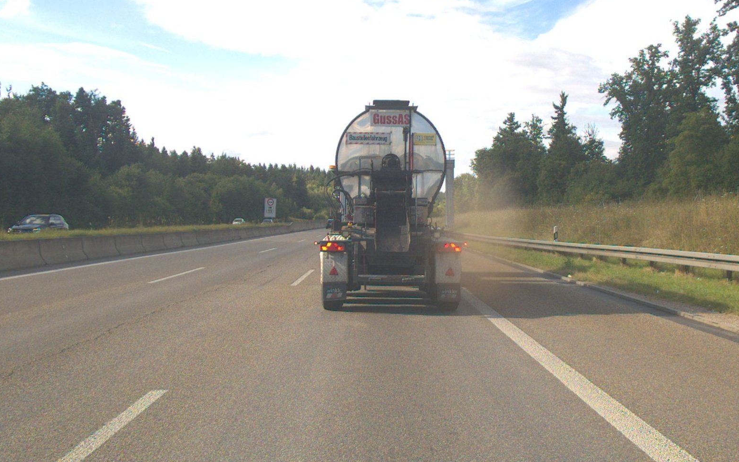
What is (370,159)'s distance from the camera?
44.8 ft

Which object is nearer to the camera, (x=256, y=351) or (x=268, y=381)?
(x=268, y=381)

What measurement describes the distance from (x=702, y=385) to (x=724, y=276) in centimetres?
1059

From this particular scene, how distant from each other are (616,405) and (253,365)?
380cm

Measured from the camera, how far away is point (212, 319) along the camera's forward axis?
39.3 feet

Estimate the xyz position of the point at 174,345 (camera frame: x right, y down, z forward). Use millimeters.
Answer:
(-2418, 1360, 9647)

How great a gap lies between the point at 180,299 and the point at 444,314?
5299mm

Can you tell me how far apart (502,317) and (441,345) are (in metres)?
3.16

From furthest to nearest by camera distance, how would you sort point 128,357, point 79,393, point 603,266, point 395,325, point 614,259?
point 614,259 → point 603,266 → point 395,325 → point 128,357 → point 79,393

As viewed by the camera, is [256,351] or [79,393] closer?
[79,393]

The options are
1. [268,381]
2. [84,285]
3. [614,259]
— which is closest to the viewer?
[268,381]

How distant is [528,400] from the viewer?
6.73m

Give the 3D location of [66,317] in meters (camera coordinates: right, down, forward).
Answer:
(-4.78, 1.30, 12.29)

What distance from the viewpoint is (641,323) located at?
11.9m

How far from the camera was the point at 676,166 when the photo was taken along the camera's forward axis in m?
75.2

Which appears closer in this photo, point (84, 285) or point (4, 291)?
point (4, 291)

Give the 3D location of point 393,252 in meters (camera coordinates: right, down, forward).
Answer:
(0.40, 0.35, 12.88)

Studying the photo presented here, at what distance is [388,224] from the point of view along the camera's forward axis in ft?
43.9

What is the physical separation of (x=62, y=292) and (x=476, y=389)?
1159cm

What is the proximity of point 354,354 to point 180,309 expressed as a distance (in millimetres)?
5230

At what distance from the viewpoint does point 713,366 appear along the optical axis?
27.3 feet

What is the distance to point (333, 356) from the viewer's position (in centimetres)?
885

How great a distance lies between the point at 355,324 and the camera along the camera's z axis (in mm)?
11551
